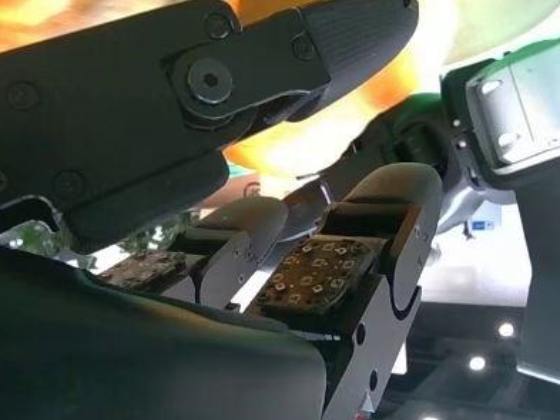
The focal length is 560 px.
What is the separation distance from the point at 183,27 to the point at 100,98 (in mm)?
16

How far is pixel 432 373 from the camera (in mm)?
3849

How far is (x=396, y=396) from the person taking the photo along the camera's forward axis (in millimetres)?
3659

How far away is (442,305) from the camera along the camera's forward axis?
435.4 cm

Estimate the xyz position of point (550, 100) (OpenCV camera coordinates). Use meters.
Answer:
(0.118, -0.048, 0.231)

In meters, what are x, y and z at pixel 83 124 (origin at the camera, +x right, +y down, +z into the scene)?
(-0.025, -0.011, 0.072)

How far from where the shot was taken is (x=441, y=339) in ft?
13.916

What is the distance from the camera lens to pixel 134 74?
7.6 centimetres

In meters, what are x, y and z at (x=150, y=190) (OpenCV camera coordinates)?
(-0.017, -0.003, 0.077)

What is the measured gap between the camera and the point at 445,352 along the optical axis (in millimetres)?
4101

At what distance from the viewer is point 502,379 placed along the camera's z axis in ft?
11.963

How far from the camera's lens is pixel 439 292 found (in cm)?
429.3

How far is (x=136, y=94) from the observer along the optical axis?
76 millimetres
